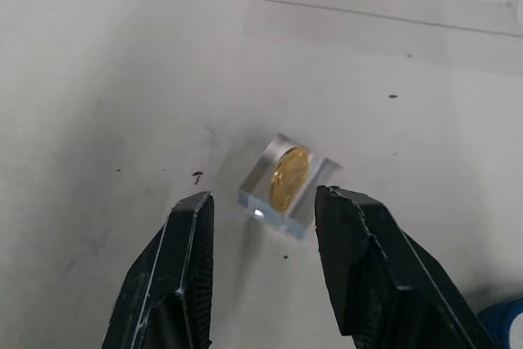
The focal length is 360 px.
Input: Distance of the gold coin from the lens (inches)? Answer in a sentence.
Output: The gold coin lies at roughly 5.3 inches from the camera.
Input: How wide does the hand have to open to take the gold coin (inches)? Answer in a sentence.
Output: The breadth of the gold coin is about 0.5 inches.
